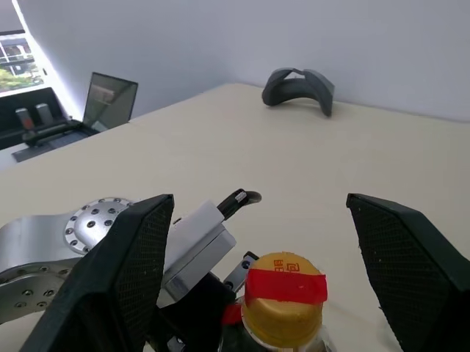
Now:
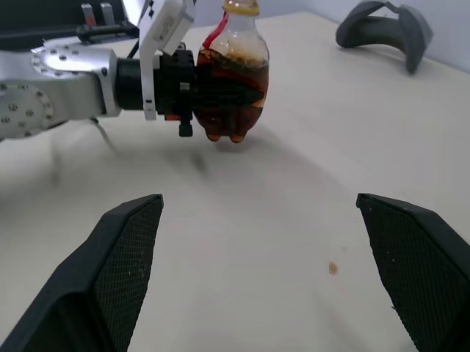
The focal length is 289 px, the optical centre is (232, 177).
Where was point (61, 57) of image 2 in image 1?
moved
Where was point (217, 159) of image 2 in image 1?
hidden
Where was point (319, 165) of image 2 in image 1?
[282, 209]
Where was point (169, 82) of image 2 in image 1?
moved
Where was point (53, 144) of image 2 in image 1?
hidden
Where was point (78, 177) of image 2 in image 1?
hidden
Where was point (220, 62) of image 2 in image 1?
moved
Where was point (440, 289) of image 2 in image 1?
on the gripper
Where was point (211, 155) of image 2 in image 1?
hidden
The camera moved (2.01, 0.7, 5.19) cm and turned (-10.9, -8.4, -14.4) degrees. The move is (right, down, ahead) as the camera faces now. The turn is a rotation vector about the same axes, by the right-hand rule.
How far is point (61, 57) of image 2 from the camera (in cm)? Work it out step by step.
Same point in image 1: it moved, so can't triangulate
Depth ≈ 25.6 cm
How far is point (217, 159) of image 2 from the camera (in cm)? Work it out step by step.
Same point in image 1: hidden, so can't triangulate
Depth ≈ 32.7 cm
